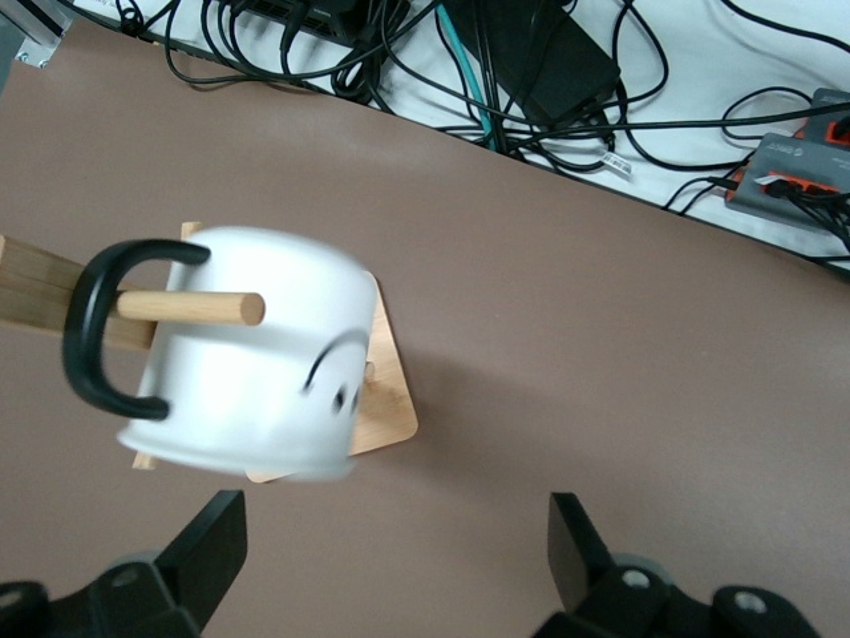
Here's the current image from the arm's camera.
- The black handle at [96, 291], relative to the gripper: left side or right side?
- I'm going with left.
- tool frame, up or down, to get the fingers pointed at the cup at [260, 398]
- It's up in the gripper's frame.
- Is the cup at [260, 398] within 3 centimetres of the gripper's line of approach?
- Nope.
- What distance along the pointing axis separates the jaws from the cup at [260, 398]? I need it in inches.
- Around 1 inch forward.
